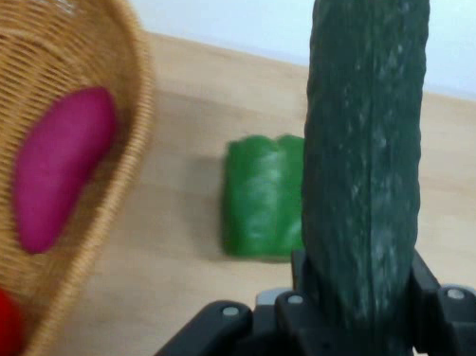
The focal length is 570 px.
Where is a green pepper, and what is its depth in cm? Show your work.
Position in the image: (263, 198)
Edges: (260, 258), (262, 135)
Apparent size = sqrt((262 - 260)^2 + (258 - 135)^2) = 123 px
Actual size ≈ 7.8 cm
Depth = focal length * actual size / apparent size = 570 * 7.8 / 123 = 36.1 cm
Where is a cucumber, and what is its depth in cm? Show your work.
Position in the image: (368, 148)
Edges: (303, 173), (417, 178)
Apparent size = sqrt((417 - 303)^2 + (178 - 173)^2) = 114 px
Actual size ≈ 3.3 cm
Depth = focal length * actual size / apparent size = 570 * 3.3 / 114 = 16.5 cm
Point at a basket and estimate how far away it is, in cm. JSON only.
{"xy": [100, 44], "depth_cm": 41.2}
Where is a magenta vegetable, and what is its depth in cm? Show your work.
Position in the image: (59, 168)
Edges: (17, 230), (100, 87)
Apparent size = sqrt((100 - 17)^2 + (230 - 87)^2) = 165 px
Actual size ≈ 10.8 cm
Depth = focal length * actual size / apparent size = 570 * 10.8 / 165 = 37.3 cm
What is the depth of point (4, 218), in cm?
39.1
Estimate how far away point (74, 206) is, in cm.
38.1
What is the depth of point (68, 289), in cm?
31.7
